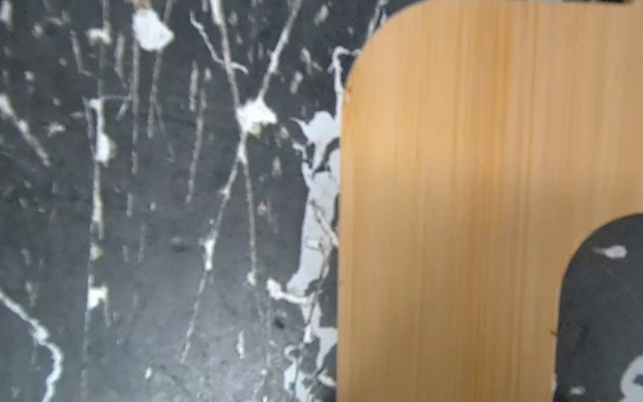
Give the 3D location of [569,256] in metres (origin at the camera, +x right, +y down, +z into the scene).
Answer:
(0.043, 0.009, 0.077)

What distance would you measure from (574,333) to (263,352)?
6.1 centimetres

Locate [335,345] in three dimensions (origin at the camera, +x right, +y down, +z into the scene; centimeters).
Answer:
(0.4, 2.6, 9.7)

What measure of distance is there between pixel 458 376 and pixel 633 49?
0.061 metres

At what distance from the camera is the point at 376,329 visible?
0.284ft

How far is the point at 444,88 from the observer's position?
8.0 centimetres

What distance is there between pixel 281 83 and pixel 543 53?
4.8cm

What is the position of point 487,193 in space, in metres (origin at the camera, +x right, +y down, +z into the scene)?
(0.029, -0.001, 0.079)

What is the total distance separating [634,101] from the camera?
0.072 meters

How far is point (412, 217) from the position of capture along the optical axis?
0.273 feet

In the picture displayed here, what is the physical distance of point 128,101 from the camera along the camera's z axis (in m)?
0.101

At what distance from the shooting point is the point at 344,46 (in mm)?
91

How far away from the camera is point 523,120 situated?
7.7 centimetres

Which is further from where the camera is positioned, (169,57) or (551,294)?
(169,57)

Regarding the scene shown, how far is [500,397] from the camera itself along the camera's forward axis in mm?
82

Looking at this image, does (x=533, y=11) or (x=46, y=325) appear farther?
(x=46, y=325)

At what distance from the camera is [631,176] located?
7.3cm

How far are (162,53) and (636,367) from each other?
106 mm

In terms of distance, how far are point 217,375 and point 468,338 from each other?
0.050m

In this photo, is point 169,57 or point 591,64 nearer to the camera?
point 591,64

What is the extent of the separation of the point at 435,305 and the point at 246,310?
0.122 ft
